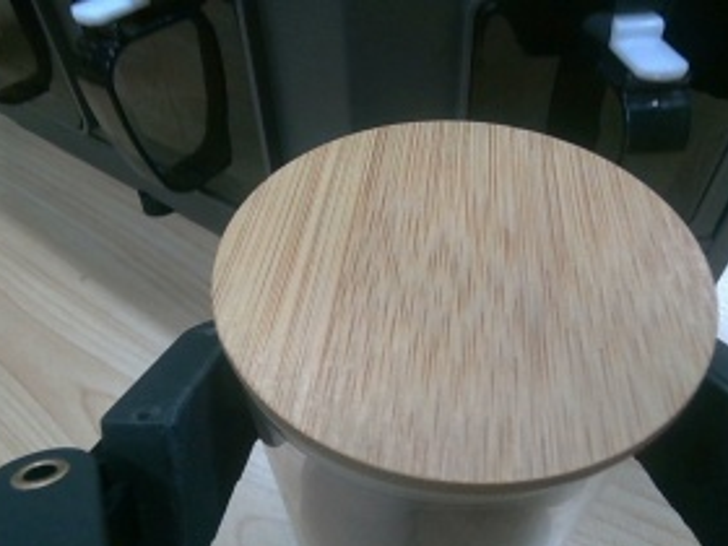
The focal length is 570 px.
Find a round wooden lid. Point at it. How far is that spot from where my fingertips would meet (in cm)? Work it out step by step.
Where the fingertips would meet: at (436, 344), depth ≈ 11.2 cm
Round wooden lid: at (466, 305), depth ≈ 7.3 cm
Ahead = object depth - fingertip depth = 7.3 - 11.2 = -3.9 cm
Right of the fingertips ≈ 0.1 cm
Down from the fingertips ≈ -0.7 cm
Straight-line distance = sqrt(ahead^2 + right^2 + down^2) = sqrt((-3.9)^2 + 0.1^2 + (-0.7)^2) = 4.0 cm
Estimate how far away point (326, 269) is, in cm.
7.7
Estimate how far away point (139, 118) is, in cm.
18.1
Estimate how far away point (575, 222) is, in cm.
8.3
